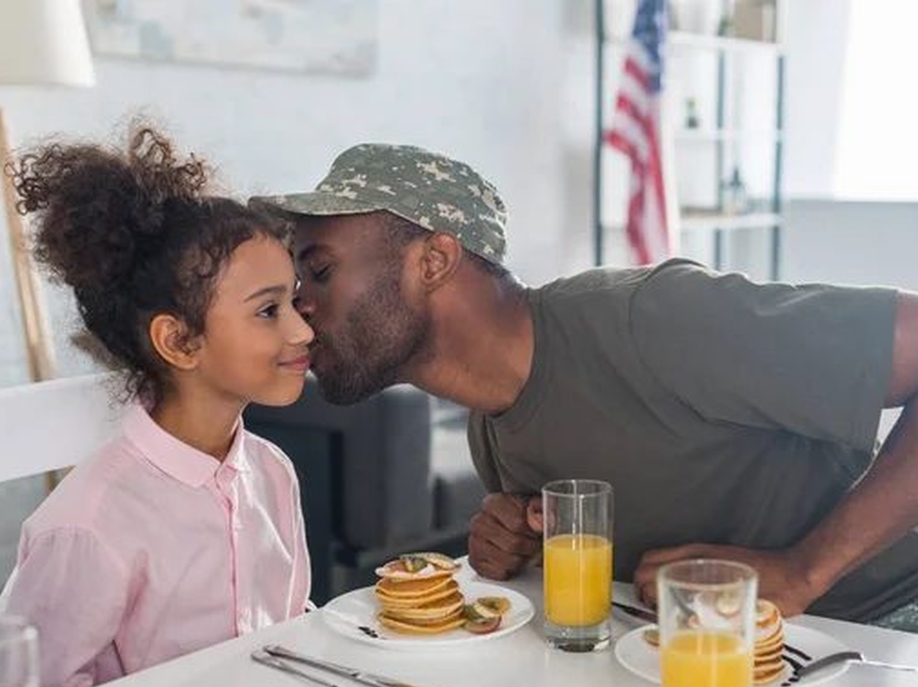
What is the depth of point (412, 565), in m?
1.314
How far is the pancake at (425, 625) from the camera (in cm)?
126.8
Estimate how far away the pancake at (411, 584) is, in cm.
129.4
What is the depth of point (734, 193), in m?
5.672
